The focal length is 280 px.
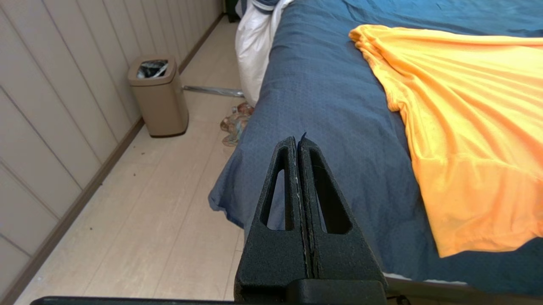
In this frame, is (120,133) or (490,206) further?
(120,133)

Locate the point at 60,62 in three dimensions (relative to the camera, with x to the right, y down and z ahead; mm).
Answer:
(-673, -296, 867)

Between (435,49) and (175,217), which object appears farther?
(175,217)

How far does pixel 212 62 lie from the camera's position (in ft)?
6.00

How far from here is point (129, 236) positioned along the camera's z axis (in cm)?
100.9

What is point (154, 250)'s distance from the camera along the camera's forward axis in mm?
976

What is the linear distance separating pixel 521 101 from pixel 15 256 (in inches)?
51.65

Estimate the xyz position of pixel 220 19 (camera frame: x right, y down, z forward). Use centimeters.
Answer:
(-41.4, -110.1, 221.3)

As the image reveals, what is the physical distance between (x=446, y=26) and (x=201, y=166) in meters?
0.99

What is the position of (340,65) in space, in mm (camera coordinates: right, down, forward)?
(130, -174, 524)

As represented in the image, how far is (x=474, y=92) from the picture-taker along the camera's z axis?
0.47 m

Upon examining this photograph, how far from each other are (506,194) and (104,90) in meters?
1.25

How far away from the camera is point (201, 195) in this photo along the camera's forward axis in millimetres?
1122

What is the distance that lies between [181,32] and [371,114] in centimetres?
152.5

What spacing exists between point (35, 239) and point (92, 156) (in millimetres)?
334

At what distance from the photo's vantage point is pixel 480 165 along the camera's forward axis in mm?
376

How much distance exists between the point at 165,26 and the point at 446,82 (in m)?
1.40

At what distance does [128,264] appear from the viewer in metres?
0.94

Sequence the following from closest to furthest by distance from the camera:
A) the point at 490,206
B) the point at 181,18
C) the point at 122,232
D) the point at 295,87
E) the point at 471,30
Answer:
1. the point at 490,206
2. the point at 295,87
3. the point at 471,30
4. the point at 122,232
5. the point at 181,18

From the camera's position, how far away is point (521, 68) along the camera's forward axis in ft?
1.68

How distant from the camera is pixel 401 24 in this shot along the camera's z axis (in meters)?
0.65

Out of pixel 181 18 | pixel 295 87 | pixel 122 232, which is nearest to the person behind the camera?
pixel 295 87

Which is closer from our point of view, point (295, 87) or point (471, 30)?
point (295, 87)
